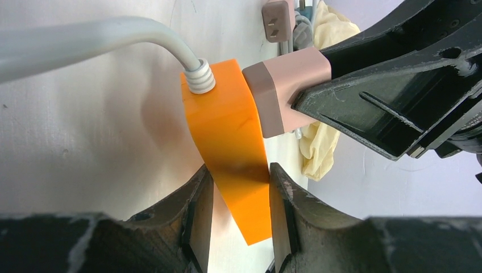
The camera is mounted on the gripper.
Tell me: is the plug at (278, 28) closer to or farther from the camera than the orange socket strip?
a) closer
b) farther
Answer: b
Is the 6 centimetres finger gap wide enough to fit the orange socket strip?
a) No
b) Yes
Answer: b
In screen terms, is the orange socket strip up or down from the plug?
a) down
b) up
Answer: a
